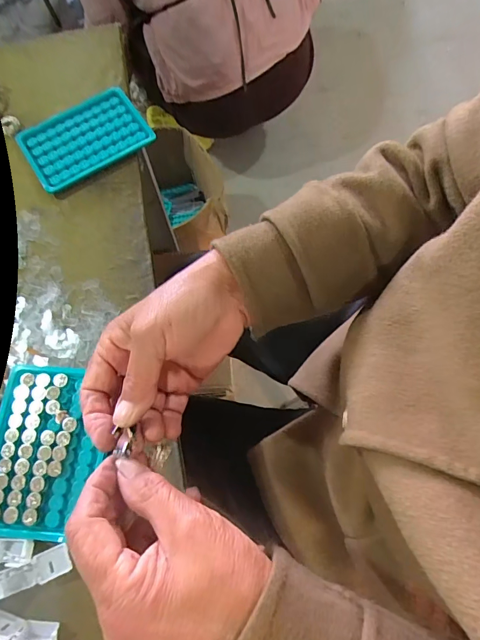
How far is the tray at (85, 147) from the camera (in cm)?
44.0
